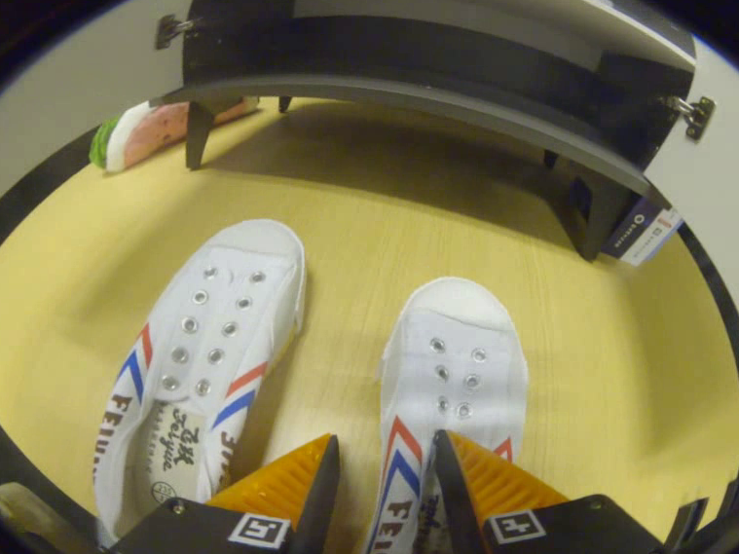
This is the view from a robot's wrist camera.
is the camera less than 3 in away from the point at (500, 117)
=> No
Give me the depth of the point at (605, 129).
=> 294 mm
